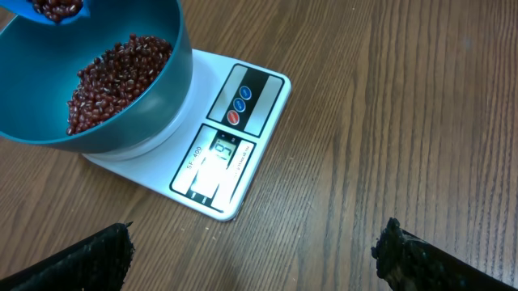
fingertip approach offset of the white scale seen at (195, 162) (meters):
0.135
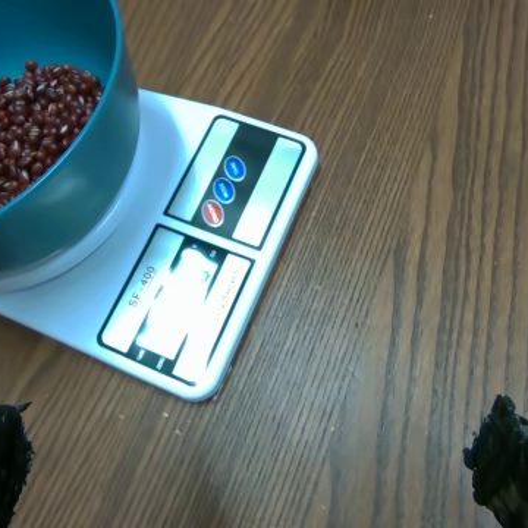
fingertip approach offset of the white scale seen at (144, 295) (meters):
0.135
